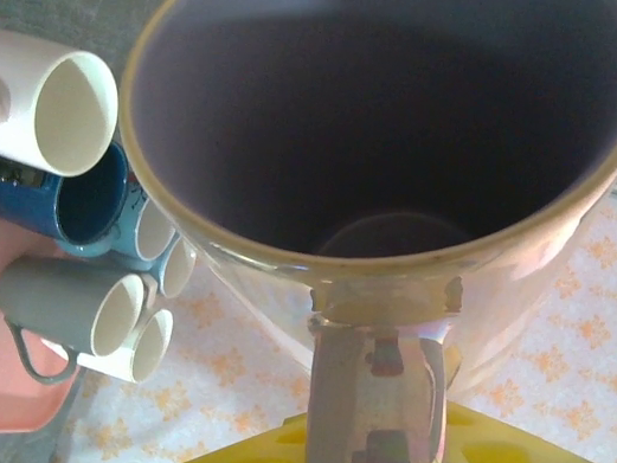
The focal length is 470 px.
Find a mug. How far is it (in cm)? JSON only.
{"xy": [56, 91], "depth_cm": 31.4}
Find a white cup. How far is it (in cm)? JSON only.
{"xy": [137, 358], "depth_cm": 49.7}
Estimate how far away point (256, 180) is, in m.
0.124
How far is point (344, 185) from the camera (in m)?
0.153
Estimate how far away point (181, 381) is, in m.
0.700
